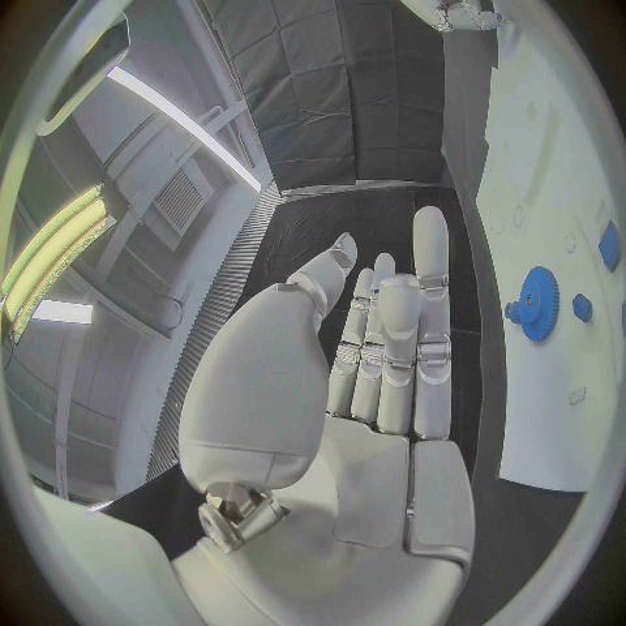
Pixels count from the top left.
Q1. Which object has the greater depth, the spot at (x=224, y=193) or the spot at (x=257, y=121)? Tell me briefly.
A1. The spot at (x=224, y=193) is the more distant one.

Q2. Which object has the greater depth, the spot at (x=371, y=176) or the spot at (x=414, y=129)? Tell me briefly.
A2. The spot at (x=371, y=176) is the more distant one.

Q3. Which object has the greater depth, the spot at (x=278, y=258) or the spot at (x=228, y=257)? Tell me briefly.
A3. The spot at (x=228, y=257) is the more distant one.

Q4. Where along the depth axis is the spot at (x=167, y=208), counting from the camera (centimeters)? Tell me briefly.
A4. I'd say 117.7 centimeters.

